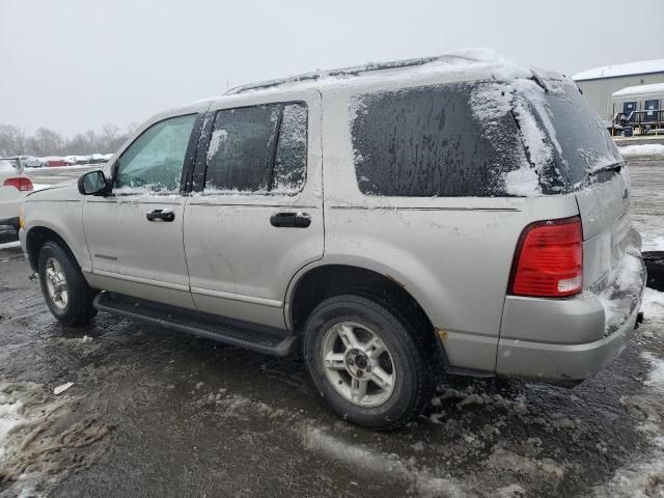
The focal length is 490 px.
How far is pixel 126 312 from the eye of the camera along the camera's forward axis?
3.84m

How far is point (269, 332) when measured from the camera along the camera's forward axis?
315cm

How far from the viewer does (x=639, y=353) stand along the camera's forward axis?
3.53 meters

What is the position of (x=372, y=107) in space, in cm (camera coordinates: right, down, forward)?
(22, -75, 259)

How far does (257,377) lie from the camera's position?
3.46m

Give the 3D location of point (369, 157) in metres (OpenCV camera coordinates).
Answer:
(0.20, -0.48, 2.57)

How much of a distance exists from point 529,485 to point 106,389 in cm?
272

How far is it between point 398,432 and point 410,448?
15 centimetres

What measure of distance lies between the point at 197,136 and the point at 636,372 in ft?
11.0

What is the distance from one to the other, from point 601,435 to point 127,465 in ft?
8.29

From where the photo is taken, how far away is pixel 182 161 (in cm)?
344

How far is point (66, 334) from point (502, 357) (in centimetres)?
385

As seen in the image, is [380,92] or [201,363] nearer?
[380,92]

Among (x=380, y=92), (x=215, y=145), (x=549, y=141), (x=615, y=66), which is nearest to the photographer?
(x=549, y=141)

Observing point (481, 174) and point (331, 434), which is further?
point (331, 434)

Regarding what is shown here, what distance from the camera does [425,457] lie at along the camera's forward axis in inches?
99.3

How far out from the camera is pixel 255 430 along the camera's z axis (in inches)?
112

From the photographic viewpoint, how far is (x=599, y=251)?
2.35 metres

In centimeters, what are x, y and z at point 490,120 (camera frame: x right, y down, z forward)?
(72, -58, 224)

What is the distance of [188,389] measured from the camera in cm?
334

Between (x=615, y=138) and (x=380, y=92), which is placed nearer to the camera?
(x=380, y=92)

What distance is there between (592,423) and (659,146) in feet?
70.1

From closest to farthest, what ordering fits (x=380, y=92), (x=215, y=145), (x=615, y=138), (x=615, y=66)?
(x=380, y=92) → (x=215, y=145) → (x=615, y=138) → (x=615, y=66)
